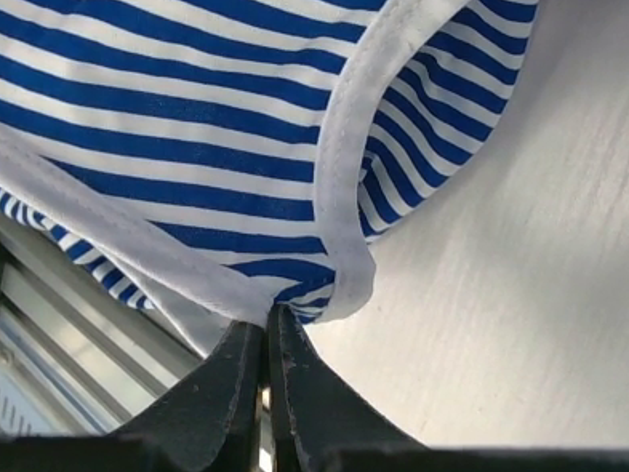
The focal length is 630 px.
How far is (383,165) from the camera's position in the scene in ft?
0.639

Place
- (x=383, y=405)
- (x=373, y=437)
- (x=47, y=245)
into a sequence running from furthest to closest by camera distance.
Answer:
(x=47, y=245) > (x=383, y=405) > (x=373, y=437)

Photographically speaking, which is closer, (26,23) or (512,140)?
(26,23)

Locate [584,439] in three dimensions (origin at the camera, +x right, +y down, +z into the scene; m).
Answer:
(0.084, 0.063, 0.198)

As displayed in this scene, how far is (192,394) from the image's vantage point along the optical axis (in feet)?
0.298

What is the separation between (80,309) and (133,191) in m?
0.233

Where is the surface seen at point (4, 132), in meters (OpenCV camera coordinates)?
(-0.072, -0.024, 0.141)

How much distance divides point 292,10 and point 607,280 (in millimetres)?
123

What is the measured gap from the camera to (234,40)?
14.2 cm

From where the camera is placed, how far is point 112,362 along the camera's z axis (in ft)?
1.105

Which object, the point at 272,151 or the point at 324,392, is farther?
the point at 272,151

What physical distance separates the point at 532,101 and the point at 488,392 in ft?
0.319

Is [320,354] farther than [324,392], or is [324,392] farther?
[320,354]

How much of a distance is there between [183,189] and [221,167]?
0.011m

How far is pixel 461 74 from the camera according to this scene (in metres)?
0.183

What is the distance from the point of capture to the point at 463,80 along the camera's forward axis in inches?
7.26

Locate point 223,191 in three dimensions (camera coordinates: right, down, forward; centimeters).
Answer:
(-2.2, -1.1, 14.9)

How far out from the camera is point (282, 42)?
14.3 centimetres

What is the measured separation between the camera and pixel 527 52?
0.199 metres

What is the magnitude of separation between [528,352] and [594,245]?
0.041m

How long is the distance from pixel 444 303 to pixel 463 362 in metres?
0.021

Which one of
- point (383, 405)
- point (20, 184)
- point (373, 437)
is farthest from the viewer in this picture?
point (383, 405)

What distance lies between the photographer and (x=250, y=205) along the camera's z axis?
150 millimetres
